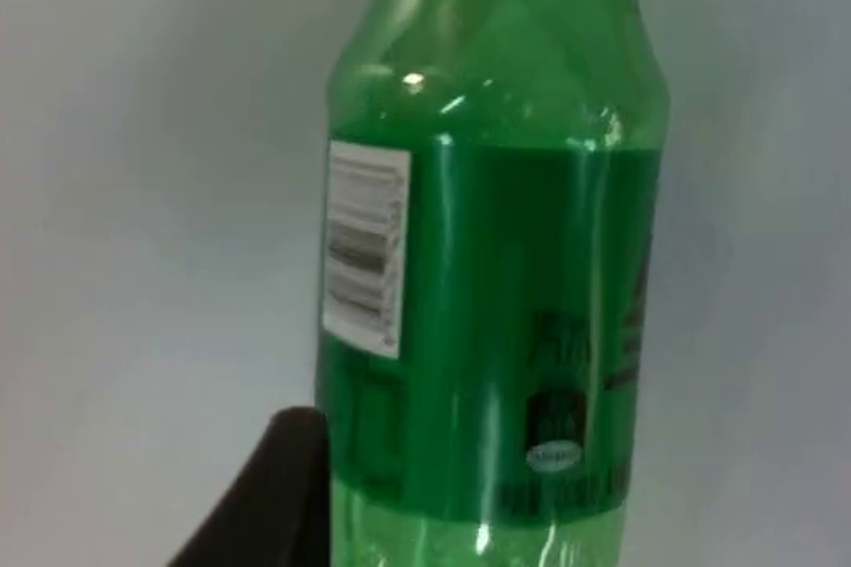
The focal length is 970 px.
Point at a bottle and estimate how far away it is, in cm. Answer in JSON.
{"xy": [494, 279], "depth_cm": 15.8}
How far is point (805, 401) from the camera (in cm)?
22.4
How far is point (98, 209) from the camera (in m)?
0.218
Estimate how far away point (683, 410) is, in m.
0.225
